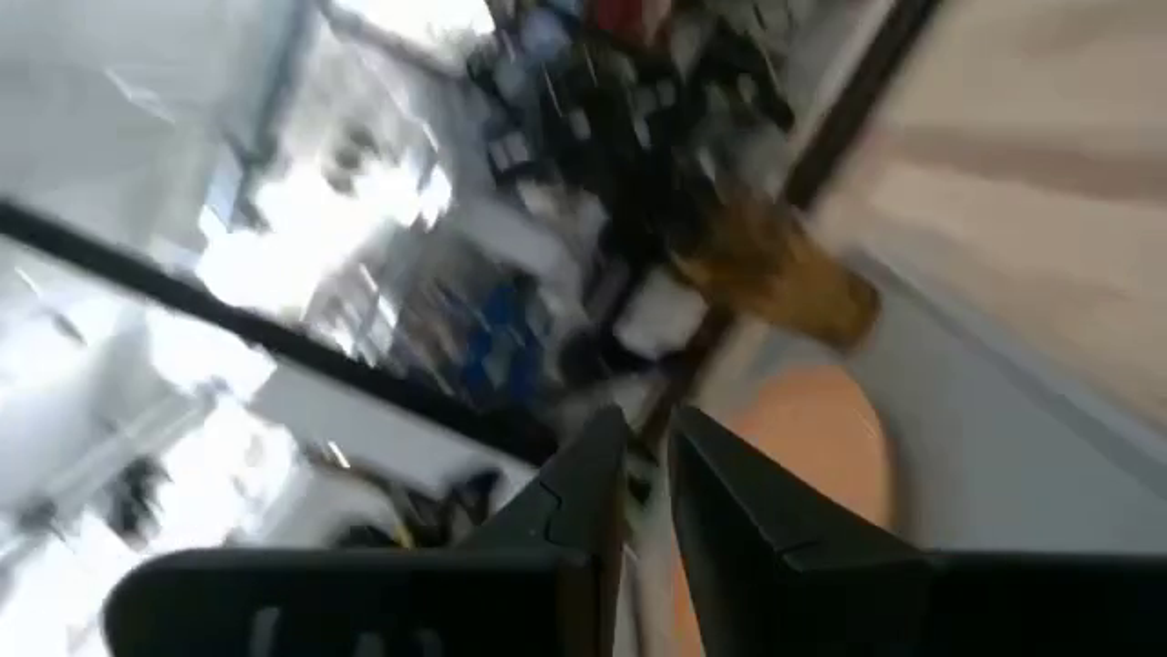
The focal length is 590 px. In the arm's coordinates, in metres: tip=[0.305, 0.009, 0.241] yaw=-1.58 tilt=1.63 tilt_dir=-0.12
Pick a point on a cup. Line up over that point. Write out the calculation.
Cup: pixel (784, 274)
Going straight down, the gripper lands: right of the picture
Offset right in the picture ~ 0.046 m, ignoring height (the point only appears left of the landing spot because of the viewpoint)
Offset up in the picture ~ 0.348 m
Picture right, in the arm's axes = (cos(yaw), sin(yaw)) = (cos(-1.58), sin(-1.58)) = (-0.009, -1.000)
Picture up, in the arm's axes = (-sin(yaw), cos(yaw)) = (1.000, -0.009)
Move = offset right * picture right + offset up * picture up = 0.046 * (-0.009, -1.000) + 0.348 * (1.000, -0.009) = (0.348, -0.049) m
Goal = tip + move = (0.305, 0.009) + (0.348, -0.049) = (0.653, -0.040) m
Length of the move = sqrt(0.348**2 + (-0.049)**2) = 0.351 m
Lined up before moving (within 0.02 m)? 0.351 >= 0.02, so no
